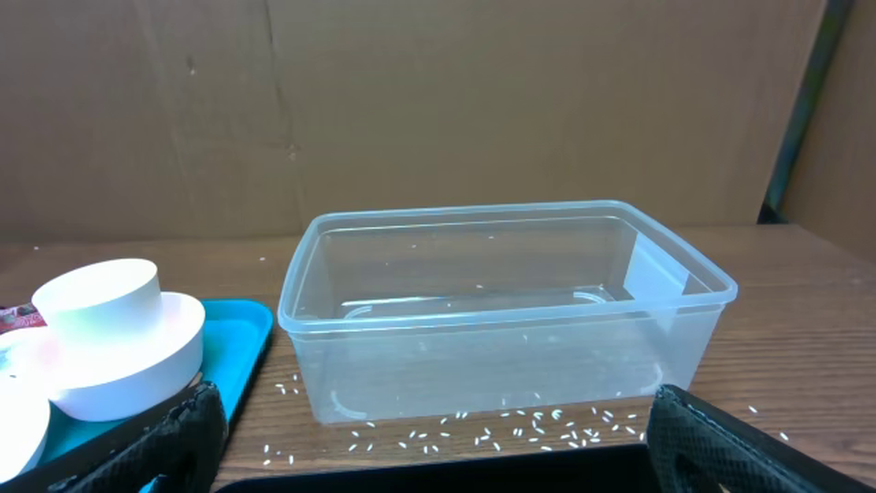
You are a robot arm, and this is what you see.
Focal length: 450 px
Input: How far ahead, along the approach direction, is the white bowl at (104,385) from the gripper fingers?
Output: Approx. 0.154 m.
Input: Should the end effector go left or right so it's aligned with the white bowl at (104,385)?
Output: Left.
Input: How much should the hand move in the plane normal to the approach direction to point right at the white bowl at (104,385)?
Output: Left: 0.221 m; down: 0.136 m.
